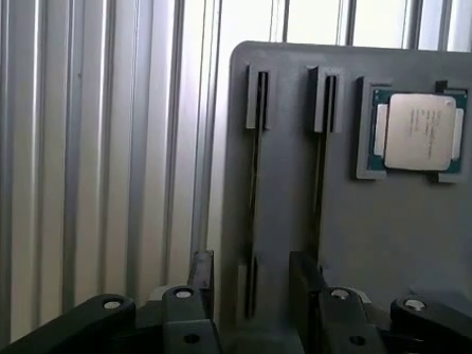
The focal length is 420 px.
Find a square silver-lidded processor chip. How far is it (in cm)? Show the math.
Pixel: (419, 127)
Opposite edges: (416, 170), (423, 94)
Size in pixels = sqrt((423 - 416)**2 + (170 - 94)**2) = 76 px
Physical size ~ 4.2 cm
Depth = focal length * physical size / size in pixels = 420 * 4.2 / 76 = 23.2 cm
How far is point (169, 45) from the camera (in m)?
0.25
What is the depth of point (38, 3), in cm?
24.4
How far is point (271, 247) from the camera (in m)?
0.25
